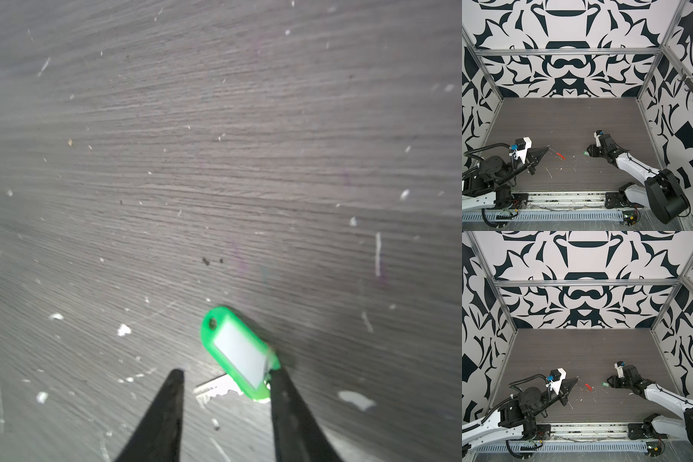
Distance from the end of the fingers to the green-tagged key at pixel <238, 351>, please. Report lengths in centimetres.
3.4 cm

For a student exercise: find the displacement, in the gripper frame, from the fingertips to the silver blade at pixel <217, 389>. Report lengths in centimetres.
Left 0.4 cm, down 4.2 cm, forward 2.5 cm

